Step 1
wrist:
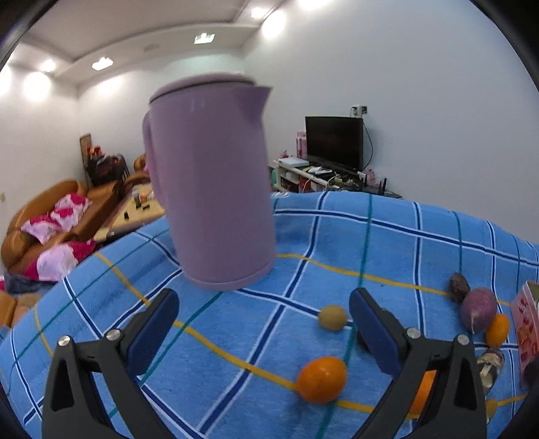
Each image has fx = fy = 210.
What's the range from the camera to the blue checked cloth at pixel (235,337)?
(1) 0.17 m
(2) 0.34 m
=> 1
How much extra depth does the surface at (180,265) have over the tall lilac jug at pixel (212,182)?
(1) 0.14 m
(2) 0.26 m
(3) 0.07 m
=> 3
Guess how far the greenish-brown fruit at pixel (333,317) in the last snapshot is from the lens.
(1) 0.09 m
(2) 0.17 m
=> 2
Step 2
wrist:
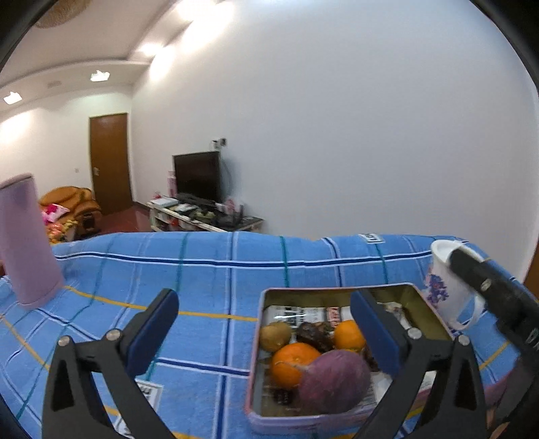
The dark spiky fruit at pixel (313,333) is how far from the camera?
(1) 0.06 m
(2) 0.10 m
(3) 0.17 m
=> 3
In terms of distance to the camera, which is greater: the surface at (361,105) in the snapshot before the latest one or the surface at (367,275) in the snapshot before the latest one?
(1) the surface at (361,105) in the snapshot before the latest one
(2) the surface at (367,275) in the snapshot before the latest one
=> 1
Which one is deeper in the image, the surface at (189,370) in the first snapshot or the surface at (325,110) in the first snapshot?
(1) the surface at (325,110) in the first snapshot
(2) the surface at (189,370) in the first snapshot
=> 1
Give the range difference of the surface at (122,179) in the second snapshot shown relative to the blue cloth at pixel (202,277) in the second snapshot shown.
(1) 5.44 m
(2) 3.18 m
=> 2
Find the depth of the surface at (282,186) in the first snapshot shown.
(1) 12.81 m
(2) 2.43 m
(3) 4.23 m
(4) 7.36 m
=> 2
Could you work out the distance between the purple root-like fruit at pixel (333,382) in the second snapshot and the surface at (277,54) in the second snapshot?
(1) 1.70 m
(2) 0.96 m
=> 1
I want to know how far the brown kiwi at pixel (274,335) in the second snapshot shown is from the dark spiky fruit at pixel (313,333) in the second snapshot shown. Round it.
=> 0.04 m.
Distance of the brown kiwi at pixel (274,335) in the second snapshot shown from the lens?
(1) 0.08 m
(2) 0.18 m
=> 2
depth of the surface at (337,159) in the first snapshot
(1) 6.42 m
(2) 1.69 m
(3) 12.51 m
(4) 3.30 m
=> 2
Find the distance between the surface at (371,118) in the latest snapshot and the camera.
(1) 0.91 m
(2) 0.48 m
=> 1
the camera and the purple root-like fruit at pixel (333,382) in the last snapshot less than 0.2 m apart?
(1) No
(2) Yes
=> 2
